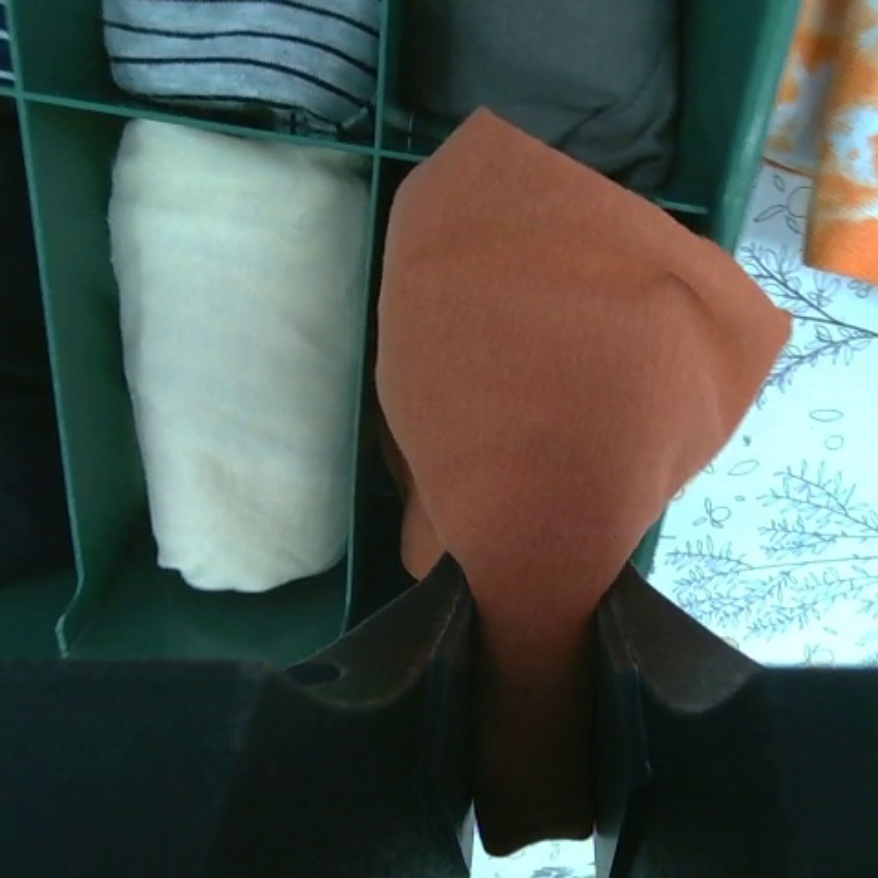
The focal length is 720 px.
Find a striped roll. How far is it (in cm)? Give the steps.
Position in the image: (244, 55)
Edges: (110, 68), (377, 68)
Apparent size = 377 - 110 = 267 px
True size ≈ 4.9 cm
Distance from the camera = focal length * true size / apparent size = 720 * 4.9 / 267 = 13.2 cm
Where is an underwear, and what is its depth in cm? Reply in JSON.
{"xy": [562, 405], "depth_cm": 10.3}
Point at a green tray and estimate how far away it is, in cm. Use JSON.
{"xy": [79, 366], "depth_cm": 14.5}
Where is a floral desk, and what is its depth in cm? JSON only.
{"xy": [835, 531], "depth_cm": 25.9}
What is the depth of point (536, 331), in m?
0.10
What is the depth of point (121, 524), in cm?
17.1
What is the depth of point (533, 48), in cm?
13.3
